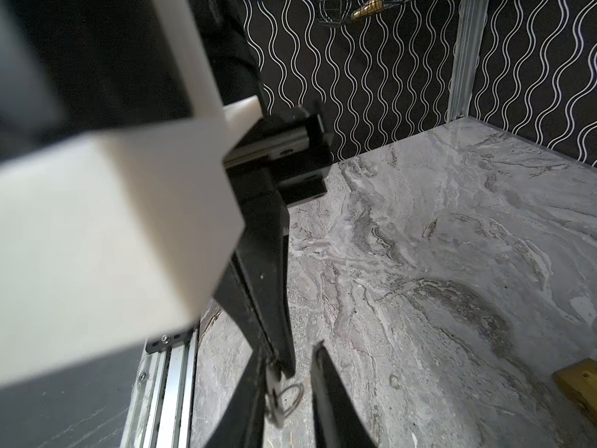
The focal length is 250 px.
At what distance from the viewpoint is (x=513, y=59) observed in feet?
1.808

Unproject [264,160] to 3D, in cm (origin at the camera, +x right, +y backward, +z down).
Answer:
(-1.5, -10.5, -2.5)

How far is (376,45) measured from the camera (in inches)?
22.75

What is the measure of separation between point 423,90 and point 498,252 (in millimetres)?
476

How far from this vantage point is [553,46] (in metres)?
0.479

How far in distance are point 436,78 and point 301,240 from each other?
0.556m

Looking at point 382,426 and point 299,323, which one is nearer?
point 382,426

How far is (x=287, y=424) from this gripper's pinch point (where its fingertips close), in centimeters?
25.2

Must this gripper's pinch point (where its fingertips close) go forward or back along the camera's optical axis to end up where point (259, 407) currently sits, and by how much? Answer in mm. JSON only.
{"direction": "back", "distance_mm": 26}

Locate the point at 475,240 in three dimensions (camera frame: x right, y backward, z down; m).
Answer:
(0.273, -0.400, 0.024)

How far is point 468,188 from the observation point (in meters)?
0.481

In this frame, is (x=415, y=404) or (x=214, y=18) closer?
(x=214, y=18)

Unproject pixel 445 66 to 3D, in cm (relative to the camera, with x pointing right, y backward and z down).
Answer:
(37.7, -65.0, -38.0)

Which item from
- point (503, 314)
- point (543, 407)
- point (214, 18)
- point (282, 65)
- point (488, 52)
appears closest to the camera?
point (214, 18)

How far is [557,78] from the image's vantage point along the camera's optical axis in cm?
48.9

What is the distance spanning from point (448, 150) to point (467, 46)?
0.258 meters

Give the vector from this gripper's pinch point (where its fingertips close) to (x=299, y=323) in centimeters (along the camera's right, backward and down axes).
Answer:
(0.4, -27.3, 8.7)

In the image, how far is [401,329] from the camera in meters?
0.332

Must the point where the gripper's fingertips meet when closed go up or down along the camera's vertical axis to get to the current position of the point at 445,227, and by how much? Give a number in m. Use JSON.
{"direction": "up", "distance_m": 0.044}

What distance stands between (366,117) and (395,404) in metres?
0.606

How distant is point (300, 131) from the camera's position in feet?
0.330

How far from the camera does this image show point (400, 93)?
0.662m

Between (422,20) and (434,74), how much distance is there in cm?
13.0

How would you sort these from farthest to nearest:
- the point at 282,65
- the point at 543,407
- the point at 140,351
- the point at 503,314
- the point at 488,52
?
the point at 488,52, the point at 282,65, the point at 140,351, the point at 503,314, the point at 543,407

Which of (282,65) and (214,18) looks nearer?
(214,18)

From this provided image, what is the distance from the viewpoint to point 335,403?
6.7 centimetres

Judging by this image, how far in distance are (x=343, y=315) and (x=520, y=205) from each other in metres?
0.345
